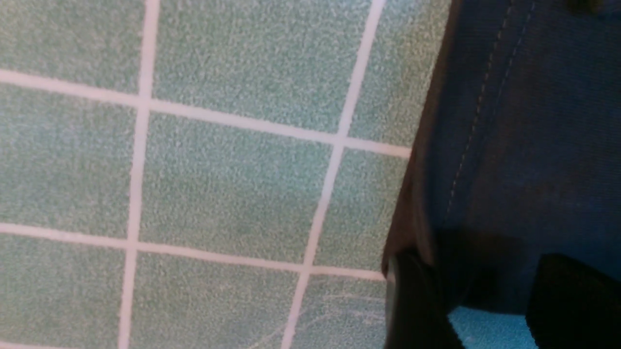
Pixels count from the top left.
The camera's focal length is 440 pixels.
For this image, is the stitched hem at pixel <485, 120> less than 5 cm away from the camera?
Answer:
no
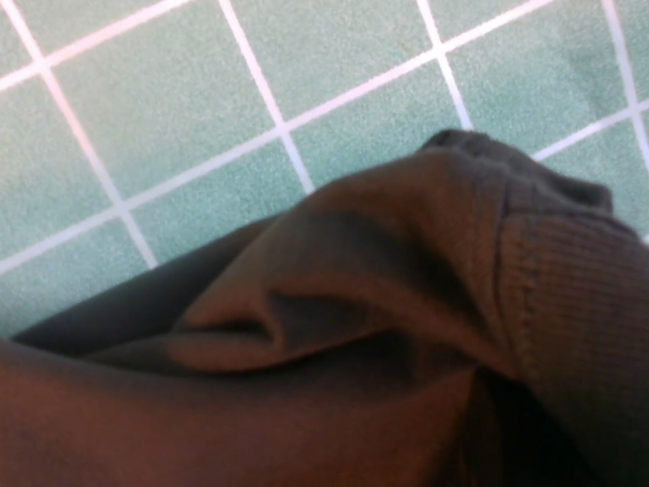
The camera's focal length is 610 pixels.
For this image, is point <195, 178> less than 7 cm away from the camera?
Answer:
no
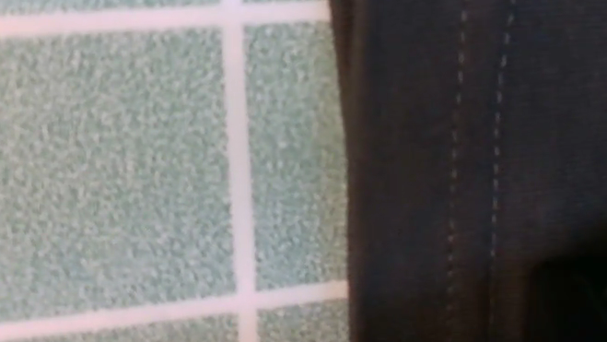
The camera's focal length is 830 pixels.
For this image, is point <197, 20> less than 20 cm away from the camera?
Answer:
yes
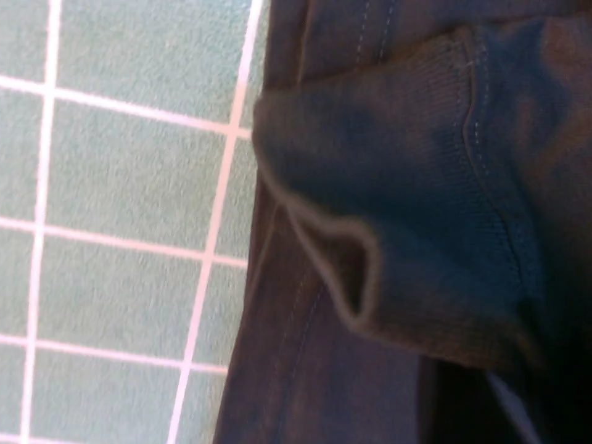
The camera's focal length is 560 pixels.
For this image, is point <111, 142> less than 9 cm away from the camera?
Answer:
no
